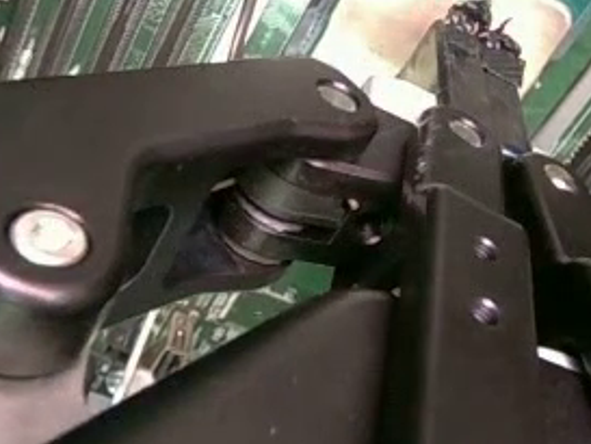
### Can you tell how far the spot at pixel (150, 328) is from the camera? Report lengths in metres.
The depth of the spot at pixel (150, 328) is 0.233m.

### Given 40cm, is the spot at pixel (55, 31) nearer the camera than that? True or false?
True

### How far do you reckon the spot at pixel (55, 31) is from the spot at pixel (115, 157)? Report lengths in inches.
The spot at pixel (55, 31) and the spot at pixel (115, 157) sit about 4.1in from each other.

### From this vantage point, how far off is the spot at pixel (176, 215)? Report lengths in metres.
The distance from the camera to the spot at pixel (176, 215) is 0.102m.

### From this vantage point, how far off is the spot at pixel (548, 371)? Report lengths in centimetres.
From where the picture was taken, the spot at pixel (548, 371) is about 9.2cm away.

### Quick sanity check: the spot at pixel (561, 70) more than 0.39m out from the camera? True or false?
False

